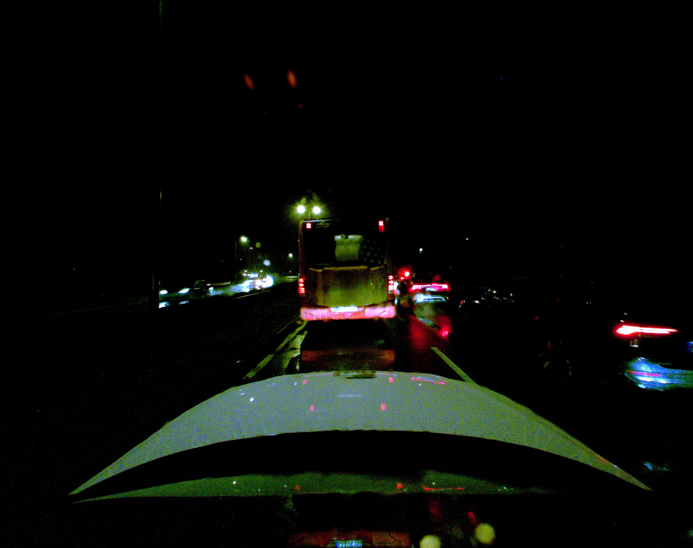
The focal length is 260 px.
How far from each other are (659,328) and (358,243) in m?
5.15

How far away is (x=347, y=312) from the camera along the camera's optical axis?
262 inches

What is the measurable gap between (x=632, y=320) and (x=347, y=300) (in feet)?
16.3

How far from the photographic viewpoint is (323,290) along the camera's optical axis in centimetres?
665

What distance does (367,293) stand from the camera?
6629 millimetres

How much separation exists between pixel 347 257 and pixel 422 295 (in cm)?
545

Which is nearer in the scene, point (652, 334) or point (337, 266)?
point (652, 334)

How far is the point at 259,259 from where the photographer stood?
6875 cm

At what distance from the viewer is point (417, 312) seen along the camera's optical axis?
32.6ft

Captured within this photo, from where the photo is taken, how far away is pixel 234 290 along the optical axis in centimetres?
945

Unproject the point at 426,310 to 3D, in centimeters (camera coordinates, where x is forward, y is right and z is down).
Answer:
(960, 280, 139)

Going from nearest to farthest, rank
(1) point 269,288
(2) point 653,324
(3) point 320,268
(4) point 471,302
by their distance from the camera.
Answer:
(2) point 653,324
(4) point 471,302
(3) point 320,268
(1) point 269,288

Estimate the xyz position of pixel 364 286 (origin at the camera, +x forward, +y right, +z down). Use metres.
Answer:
(6.64, 0.35, 0.36)

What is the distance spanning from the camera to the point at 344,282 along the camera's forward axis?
6.65 metres

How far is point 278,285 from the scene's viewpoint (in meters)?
16.5

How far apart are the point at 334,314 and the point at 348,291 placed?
69 centimetres

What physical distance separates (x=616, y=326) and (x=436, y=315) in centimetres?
657

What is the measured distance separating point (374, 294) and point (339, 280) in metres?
0.96

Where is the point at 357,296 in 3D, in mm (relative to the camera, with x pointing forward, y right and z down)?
(6638, 168, 607)

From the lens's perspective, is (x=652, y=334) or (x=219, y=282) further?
(x=219, y=282)

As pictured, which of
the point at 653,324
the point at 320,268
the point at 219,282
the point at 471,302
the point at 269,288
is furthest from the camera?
the point at 219,282

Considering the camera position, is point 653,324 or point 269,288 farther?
point 269,288

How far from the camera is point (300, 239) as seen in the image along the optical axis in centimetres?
668
